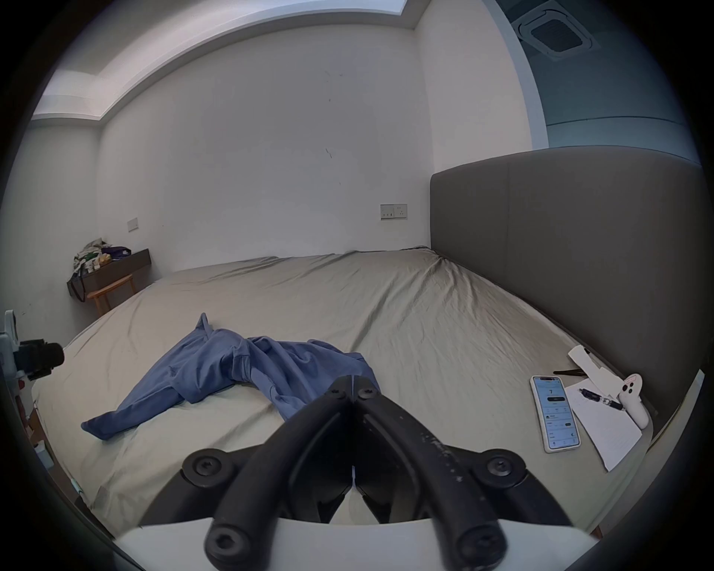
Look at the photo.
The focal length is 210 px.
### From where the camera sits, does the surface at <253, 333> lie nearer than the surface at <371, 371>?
No

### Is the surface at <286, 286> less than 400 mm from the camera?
No

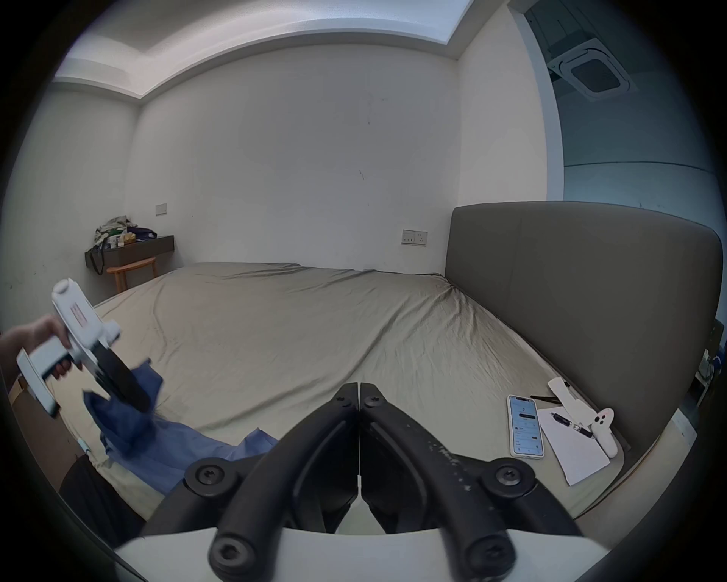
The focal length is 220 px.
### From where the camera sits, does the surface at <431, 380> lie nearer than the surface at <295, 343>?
Yes

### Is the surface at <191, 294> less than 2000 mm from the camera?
Yes

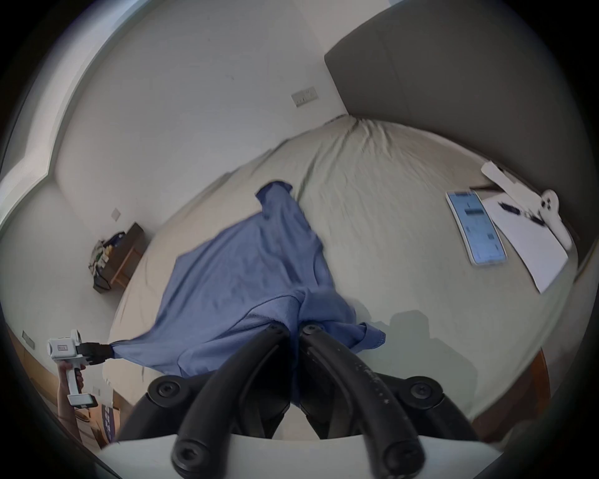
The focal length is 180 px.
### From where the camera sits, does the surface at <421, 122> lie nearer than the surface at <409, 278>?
No

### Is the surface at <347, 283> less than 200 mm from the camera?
No

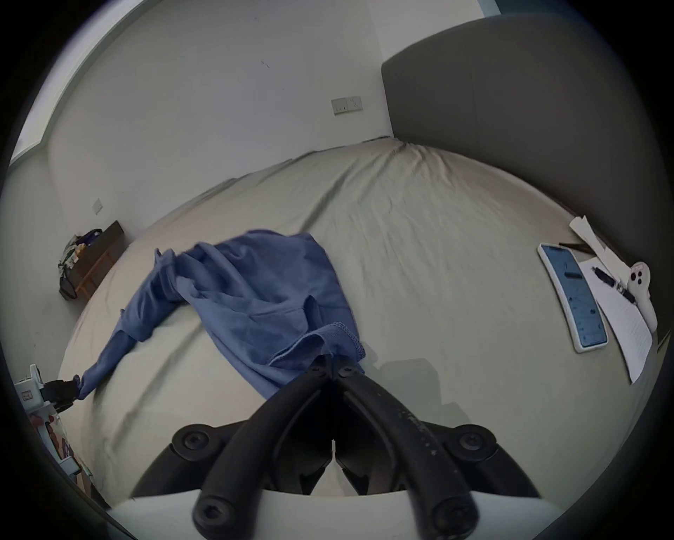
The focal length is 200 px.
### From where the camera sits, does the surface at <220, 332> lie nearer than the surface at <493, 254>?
Yes

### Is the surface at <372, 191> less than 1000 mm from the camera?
Yes

